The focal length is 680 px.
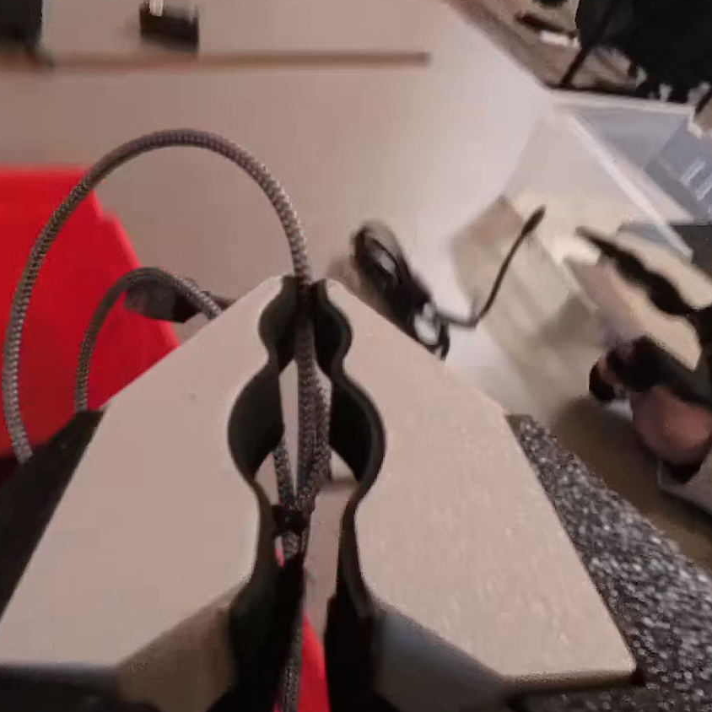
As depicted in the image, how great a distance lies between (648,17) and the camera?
7.051 ft

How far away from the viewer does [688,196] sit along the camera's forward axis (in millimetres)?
733

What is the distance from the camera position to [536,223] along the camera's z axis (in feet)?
1.988

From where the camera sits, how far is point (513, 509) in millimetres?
82

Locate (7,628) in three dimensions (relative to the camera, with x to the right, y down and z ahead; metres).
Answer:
(-0.034, 0.027, 0.065)

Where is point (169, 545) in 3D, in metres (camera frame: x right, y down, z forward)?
(-0.021, 0.021, 0.075)

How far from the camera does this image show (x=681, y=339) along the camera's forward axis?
430 millimetres

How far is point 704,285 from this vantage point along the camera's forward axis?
455 millimetres

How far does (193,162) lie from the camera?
1.794 ft

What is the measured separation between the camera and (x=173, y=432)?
9.0cm

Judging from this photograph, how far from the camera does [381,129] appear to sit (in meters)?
0.692
